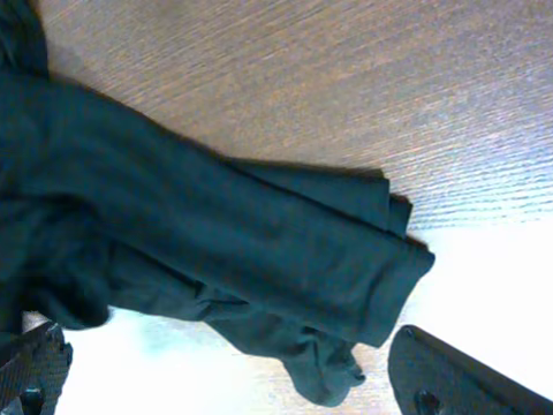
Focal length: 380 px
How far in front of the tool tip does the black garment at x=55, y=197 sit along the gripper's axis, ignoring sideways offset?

270 mm in the pointing direction.

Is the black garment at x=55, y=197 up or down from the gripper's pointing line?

Move down.

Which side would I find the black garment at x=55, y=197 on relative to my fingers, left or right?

Hmm, left.

